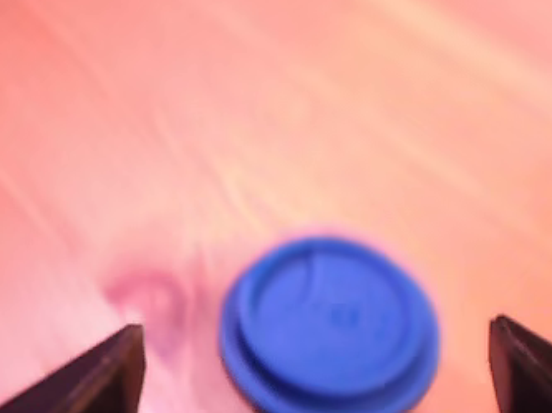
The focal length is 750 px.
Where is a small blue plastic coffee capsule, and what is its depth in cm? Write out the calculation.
Position in the image: (330, 355)
Endpoints: (241, 395), (433, 307)
Size in the image = √((433 − 241)² + (395 − 307)²) = 211 px
Actual size ≈ 3.4 cm
Distance from the camera = focal length × actual size ÷ size in the image = 750 × 3.4 ÷ 211 = 12.1 cm
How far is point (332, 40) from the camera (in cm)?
23.9
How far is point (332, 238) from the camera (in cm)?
13.1
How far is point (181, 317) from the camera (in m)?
0.167
